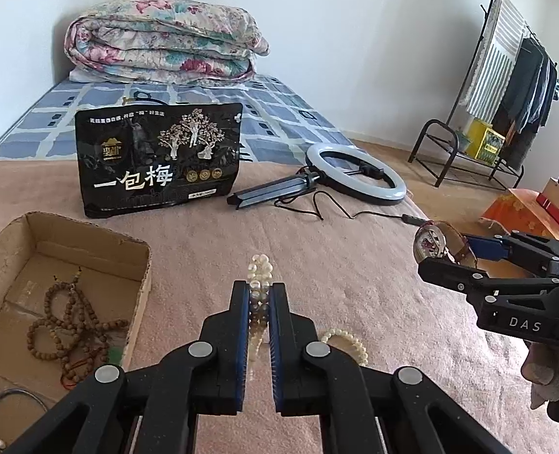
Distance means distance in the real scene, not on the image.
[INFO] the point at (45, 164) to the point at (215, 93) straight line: 71.4 cm
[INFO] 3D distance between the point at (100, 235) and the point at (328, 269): 29.2 cm
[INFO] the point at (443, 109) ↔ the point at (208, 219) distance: 232.7 cm
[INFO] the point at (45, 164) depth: 38.2 cm
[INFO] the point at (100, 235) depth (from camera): 26.3 cm
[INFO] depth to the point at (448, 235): 22.6 cm
